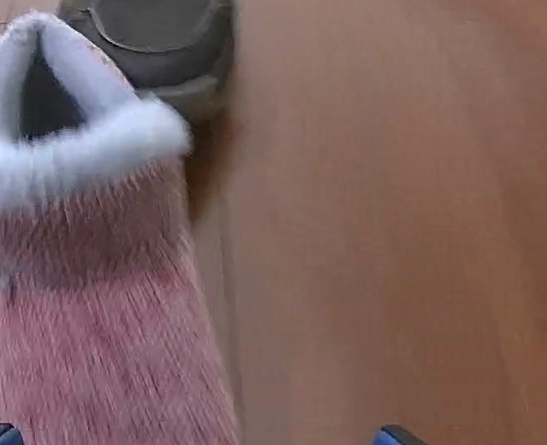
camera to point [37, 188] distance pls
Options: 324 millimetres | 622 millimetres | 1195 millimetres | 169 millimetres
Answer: 169 millimetres
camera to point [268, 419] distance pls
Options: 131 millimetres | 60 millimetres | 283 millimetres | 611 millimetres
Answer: 283 millimetres
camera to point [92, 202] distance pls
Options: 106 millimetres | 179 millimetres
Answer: 179 millimetres
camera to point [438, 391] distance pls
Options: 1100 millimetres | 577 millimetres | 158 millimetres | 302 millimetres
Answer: 302 millimetres
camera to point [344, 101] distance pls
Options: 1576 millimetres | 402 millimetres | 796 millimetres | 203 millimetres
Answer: 402 millimetres
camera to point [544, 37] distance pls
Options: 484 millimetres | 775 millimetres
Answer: 484 millimetres
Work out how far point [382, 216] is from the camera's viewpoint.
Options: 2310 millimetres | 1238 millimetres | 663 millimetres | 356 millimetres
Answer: 356 millimetres
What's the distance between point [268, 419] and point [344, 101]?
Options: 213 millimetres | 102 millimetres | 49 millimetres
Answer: 213 millimetres
